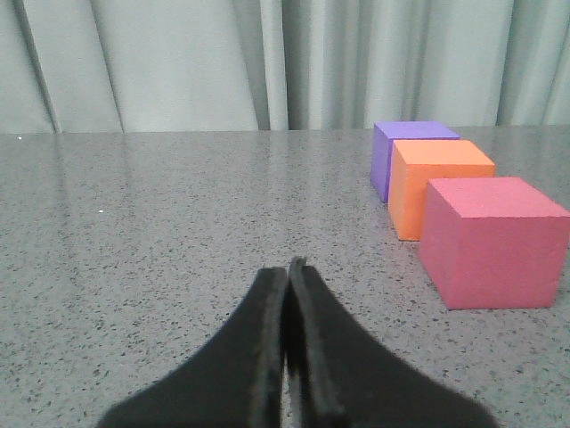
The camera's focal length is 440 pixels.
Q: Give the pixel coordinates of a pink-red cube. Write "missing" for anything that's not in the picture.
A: [493, 242]
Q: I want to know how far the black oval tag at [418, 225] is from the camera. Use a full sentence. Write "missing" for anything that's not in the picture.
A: missing
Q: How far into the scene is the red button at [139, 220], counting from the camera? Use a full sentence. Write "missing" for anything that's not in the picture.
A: missing
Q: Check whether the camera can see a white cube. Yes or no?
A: No.
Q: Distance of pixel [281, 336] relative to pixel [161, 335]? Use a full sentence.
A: The distance of pixel [161, 335] from pixel [281, 336] is about 0.163 m.
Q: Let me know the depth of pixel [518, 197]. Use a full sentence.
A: The z-distance from the camera to pixel [518, 197] is 0.253 m.
